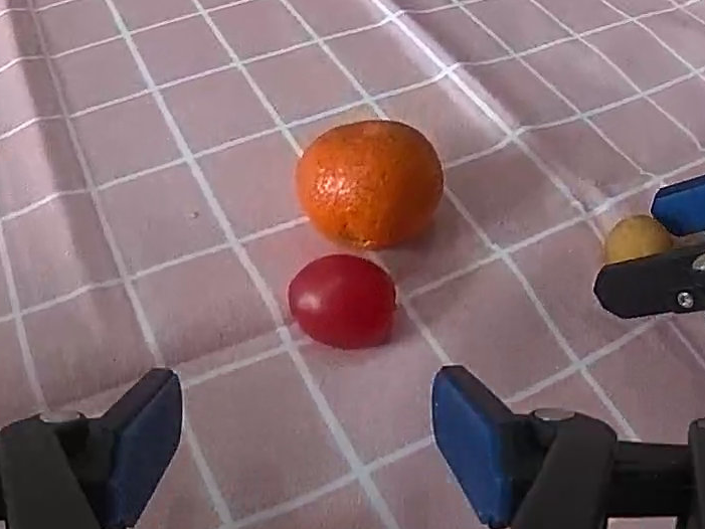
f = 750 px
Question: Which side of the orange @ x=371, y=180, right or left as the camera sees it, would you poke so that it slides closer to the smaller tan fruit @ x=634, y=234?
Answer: left

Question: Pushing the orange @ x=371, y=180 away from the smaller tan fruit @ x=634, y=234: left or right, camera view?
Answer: left

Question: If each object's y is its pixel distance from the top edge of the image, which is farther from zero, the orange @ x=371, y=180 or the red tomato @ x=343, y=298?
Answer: the red tomato

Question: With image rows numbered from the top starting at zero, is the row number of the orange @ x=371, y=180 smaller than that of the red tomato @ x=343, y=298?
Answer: yes

